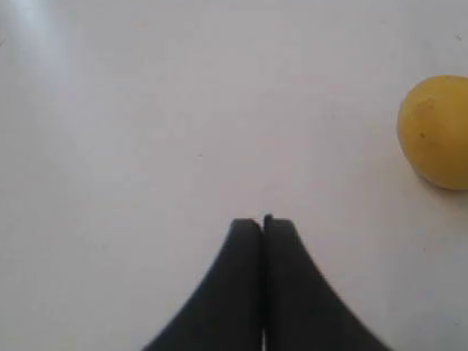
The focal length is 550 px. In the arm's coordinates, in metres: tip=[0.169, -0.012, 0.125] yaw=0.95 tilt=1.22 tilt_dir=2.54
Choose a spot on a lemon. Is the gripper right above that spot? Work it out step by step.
Lemon: pixel (458, 131)
Spot straight below the gripper: below the image
Gap right in the image: about 0.090 m
Gap up in the image: about 0.122 m
Image right, in the arm's axes = (cos(yaw), sin(yaw)) = (cos(0.95), sin(0.95)) = (0.582, 0.813)
Image up, in the arm's axes = (-sin(yaw), cos(yaw)) = (-0.813, 0.582)
Move = gap right * image right + gap up * image up = 0.090 * (0.582, 0.813) + 0.122 * (-0.813, 0.582) = (-0.047, 0.144) m
Target = tip + move = (0.169, -0.012) + (-0.047, 0.144) = (0.122, 0.132) m
Length of the move = sqrt((-0.047)^2 + 0.144^2) = 0.151 m
Lined up (within 0.02 m)? 0.151 >= 0.02, so no
